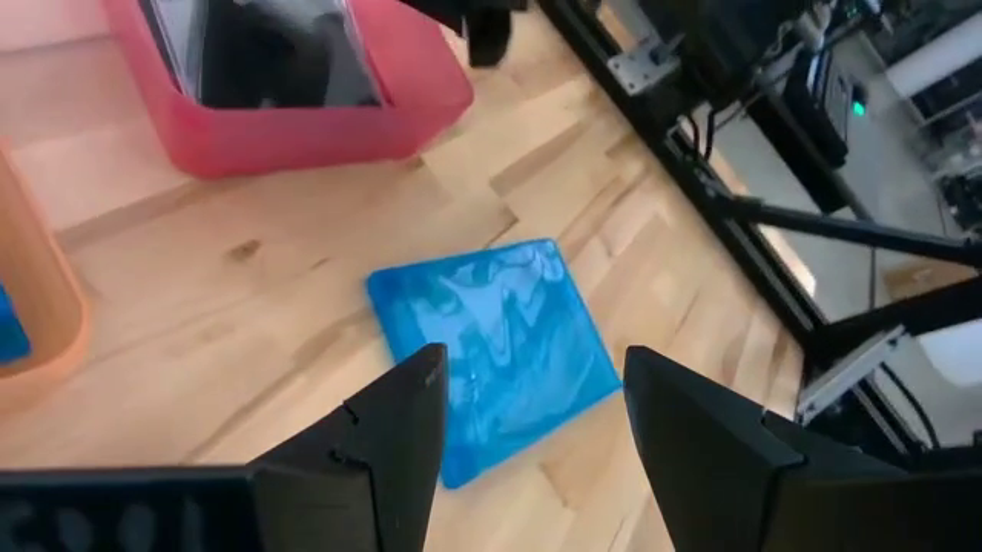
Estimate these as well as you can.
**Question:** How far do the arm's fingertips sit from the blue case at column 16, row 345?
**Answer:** Estimated at 239 mm.

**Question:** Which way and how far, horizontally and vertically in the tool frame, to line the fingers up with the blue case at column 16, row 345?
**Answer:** It's 216 mm to the left and 43 mm down.

